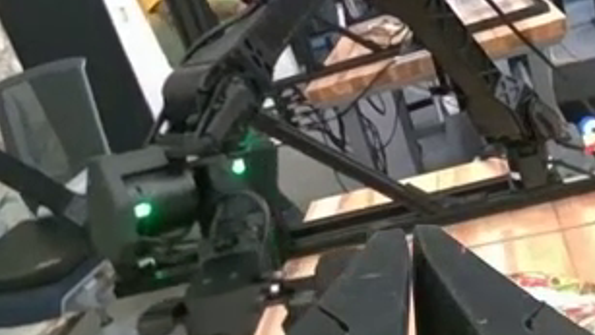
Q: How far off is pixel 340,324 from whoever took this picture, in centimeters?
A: 7.0 centimeters.
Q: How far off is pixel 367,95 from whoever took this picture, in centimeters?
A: 183.0 centimeters.
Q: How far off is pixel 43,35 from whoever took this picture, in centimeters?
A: 327.3 centimeters.
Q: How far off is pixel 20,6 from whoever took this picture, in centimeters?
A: 323.1 centimeters.
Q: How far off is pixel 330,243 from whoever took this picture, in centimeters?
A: 89.6 centimeters.
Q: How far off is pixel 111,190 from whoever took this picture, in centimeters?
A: 46.9 centimeters.
